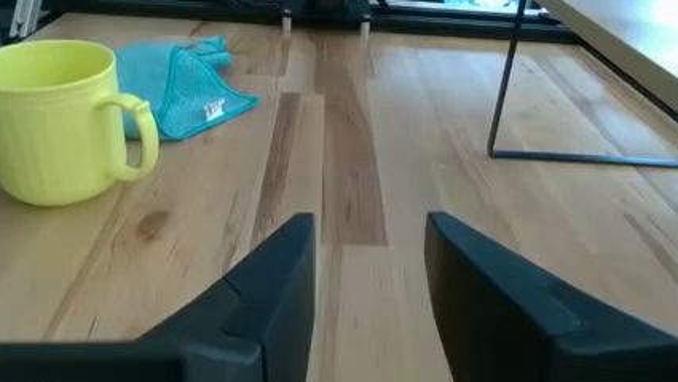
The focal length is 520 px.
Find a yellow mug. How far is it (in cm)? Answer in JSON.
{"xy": [55, 119], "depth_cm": 30.5}
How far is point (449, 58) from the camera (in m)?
0.666
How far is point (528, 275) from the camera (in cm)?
7.6
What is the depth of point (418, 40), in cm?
72.4
